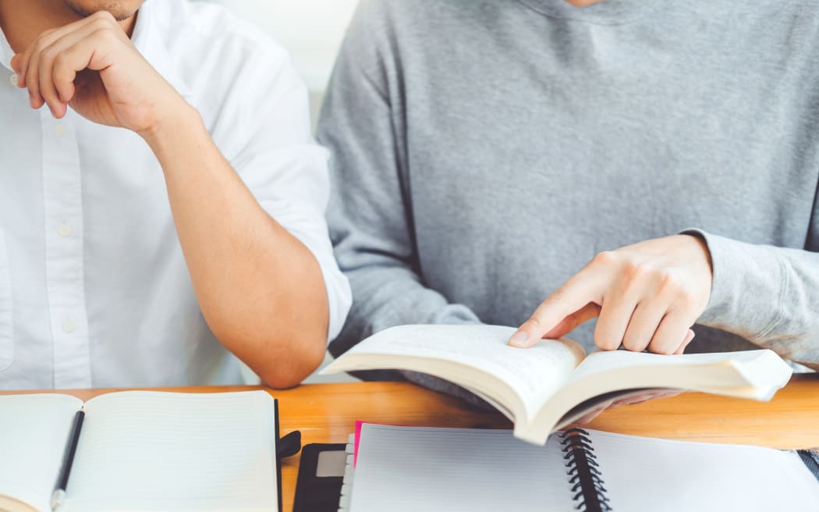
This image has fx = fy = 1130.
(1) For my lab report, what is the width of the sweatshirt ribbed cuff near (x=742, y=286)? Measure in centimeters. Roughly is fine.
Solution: 9
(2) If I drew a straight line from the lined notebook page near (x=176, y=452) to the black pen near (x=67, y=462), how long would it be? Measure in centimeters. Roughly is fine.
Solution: 7
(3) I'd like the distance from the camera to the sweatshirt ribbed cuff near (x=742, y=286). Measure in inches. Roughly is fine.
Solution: 35
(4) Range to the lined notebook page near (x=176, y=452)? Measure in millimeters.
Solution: 800
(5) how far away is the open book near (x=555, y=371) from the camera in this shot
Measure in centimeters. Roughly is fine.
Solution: 76
